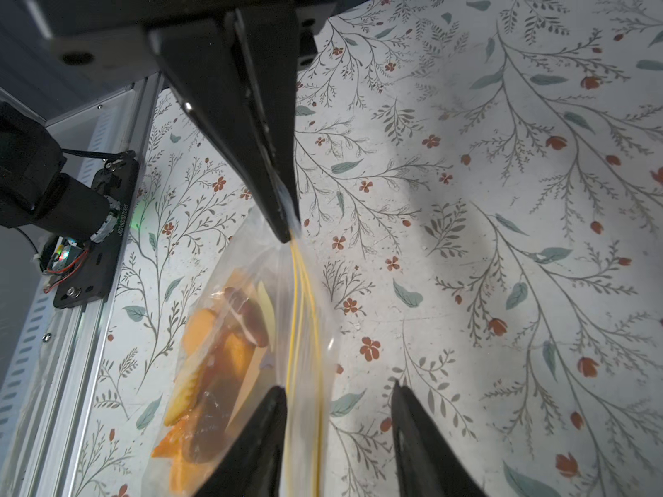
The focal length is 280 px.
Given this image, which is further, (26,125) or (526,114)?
(26,125)

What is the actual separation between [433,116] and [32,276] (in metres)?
0.526

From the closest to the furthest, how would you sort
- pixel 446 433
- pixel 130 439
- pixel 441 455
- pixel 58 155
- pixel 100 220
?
1. pixel 441 455
2. pixel 446 433
3. pixel 130 439
4. pixel 58 155
5. pixel 100 220

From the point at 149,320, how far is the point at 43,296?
176 mm

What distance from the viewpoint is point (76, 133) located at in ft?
1.684

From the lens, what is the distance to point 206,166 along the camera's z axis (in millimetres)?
365

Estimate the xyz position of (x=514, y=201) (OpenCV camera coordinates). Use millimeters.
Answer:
(153, -36, 226)

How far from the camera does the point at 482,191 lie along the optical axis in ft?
0.782

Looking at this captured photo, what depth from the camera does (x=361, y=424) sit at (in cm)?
19.7

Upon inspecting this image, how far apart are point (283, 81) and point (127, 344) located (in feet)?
0.985

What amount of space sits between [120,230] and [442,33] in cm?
46.2

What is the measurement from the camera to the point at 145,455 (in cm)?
23.5

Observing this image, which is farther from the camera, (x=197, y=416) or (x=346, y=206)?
(x=346, y=206)

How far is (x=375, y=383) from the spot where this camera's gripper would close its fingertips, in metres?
0.120

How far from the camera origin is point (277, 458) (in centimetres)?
6.7

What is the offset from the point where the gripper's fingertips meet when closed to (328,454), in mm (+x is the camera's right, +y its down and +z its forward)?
(-6, 84, 100)

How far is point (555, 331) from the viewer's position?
0.599 feet

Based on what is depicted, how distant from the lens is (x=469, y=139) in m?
0.263

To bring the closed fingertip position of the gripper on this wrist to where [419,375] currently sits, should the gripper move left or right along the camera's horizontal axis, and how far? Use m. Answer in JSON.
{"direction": "right", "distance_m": 0.058}

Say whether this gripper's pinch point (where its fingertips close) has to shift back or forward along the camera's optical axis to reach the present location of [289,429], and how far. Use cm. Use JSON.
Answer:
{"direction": "back", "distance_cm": 2.1}

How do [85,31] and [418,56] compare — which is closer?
[85,31]

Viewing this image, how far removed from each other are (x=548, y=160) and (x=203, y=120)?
0.269 metres

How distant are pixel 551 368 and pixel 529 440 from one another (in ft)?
0.144

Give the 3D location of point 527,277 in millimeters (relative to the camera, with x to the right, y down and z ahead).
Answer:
(146, 20, 201)

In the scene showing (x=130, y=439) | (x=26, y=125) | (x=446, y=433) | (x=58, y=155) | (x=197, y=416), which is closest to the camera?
(x=446, y=433)

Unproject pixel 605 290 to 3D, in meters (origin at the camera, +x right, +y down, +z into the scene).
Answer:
(0.187, 0.027, 0.183)

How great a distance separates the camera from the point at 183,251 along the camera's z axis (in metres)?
0.316
